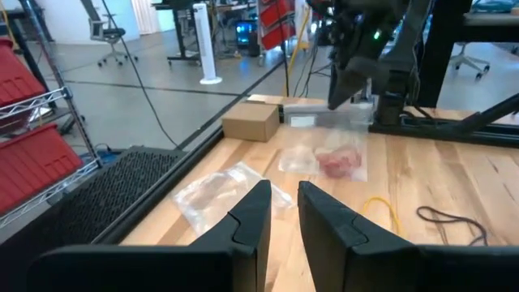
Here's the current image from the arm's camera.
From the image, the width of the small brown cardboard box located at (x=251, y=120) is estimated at 14.0 centimeters.
